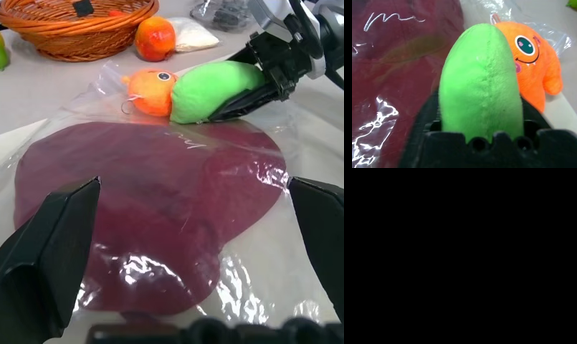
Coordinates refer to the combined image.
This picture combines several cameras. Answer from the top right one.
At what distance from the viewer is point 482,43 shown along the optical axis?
2.66 inches

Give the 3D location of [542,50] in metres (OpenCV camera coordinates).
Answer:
(0.085, -0.036, 0.148)

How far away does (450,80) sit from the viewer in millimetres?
66

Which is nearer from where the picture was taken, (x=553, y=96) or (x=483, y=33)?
(x=483, y=33)

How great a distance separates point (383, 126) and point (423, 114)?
5.1cm

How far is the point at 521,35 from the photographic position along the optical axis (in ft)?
0.48

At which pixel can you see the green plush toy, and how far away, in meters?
(480, 80), 0.060 meters

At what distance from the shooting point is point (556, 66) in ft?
0.53

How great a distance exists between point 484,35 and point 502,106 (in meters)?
0.04

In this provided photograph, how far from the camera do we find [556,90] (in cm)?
16.3

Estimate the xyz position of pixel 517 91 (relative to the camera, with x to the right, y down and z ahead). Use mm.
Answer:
(26, 4, 66)

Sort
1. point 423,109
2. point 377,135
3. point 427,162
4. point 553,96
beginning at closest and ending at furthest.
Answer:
point 427,162, point 423,109, point 377,135, point 553,96

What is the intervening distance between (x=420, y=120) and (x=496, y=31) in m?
0.06

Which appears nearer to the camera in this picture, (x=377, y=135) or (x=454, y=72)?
(x=454, y=72)

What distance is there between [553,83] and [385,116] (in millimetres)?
177

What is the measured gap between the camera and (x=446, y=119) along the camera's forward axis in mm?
64

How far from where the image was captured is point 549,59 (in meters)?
0.16

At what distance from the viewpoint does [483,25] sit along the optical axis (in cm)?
7.6
